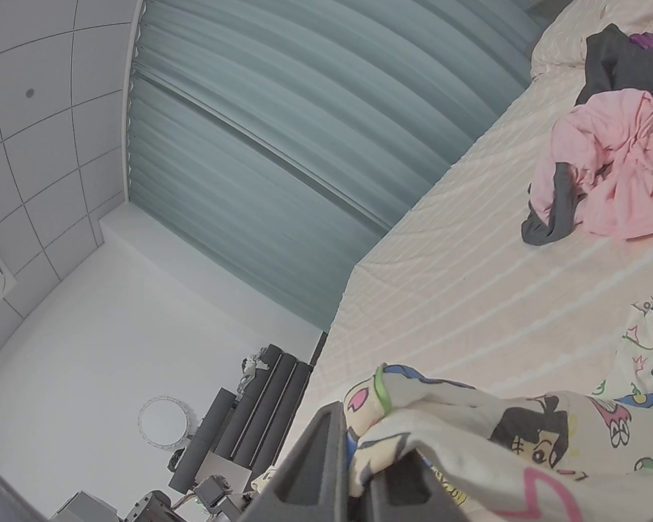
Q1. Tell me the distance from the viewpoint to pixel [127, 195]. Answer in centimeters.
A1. 267.2 centimeters.

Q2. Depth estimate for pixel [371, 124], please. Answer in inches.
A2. 56.7 inches.

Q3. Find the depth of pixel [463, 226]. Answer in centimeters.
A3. 74.0 centimeters.

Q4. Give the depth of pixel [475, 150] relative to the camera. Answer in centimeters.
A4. 98.7 centimeters.

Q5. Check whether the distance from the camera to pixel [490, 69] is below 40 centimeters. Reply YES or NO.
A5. NO.

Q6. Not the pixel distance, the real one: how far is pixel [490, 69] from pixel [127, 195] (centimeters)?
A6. 361.8 centimeters.

